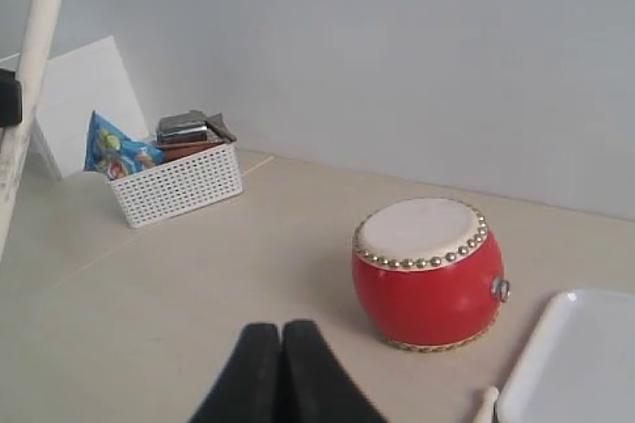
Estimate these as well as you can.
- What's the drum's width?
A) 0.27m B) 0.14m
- B
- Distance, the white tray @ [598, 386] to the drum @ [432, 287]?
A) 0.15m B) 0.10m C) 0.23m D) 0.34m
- A
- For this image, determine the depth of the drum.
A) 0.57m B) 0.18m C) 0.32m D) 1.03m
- A
